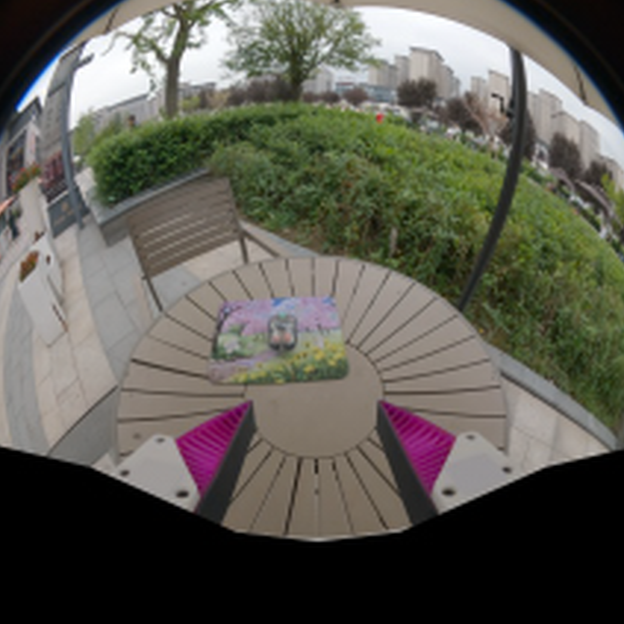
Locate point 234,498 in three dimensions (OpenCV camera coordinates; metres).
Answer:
(-0.123, 0.291, 0.307)

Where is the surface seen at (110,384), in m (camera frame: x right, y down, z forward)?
(-1.307, 0.471, 1.218)

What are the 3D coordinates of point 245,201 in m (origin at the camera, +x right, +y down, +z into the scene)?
(-0.676, -1.114, 2.384)

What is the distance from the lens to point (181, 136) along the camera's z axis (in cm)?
247.8

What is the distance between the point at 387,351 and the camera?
0.52 m

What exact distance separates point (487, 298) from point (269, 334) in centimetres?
158.2

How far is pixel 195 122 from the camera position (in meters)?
2.49

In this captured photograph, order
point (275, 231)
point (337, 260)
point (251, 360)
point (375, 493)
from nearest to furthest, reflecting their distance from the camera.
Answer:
point (375, 493), point (251, 360), point (337, 260), point (275, 231)

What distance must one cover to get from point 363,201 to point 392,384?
1.74 metres

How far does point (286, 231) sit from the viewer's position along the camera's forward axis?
230.4 cm

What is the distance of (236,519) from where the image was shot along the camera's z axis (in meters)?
0.28

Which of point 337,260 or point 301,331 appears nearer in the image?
point 301,331

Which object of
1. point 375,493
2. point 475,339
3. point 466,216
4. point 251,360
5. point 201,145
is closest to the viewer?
point 375,493

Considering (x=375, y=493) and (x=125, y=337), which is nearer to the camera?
(x=375, y=493)

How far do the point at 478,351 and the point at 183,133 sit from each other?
3797 mm

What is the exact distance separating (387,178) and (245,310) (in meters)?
1.77

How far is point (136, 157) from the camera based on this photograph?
2.16m

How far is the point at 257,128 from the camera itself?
2701mm

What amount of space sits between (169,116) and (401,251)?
4.51 metres

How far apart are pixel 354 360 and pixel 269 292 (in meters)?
0.27

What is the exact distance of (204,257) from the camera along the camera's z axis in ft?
7.03

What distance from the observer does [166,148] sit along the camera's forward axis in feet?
7.88

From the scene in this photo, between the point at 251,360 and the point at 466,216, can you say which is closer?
the point at 251,360
